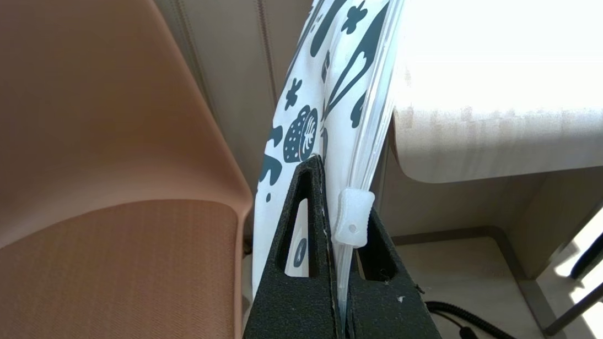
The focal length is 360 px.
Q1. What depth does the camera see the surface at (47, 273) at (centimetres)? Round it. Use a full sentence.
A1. The z-distance from the camera to the surface at (47, 273) is 54 cm.

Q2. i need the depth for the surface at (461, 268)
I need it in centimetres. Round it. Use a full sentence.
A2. The depth at the surface at (461, 268) is 127 cm.

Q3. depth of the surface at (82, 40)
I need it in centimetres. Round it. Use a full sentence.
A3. Along the camera's viewing axis, the surface at (82, 40) is 49 cm out.

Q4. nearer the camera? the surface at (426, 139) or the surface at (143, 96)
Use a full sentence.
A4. Of the surface at (143, 96) and the surface at (426, 139), the one nearer the lens is the surface at (426, 139).

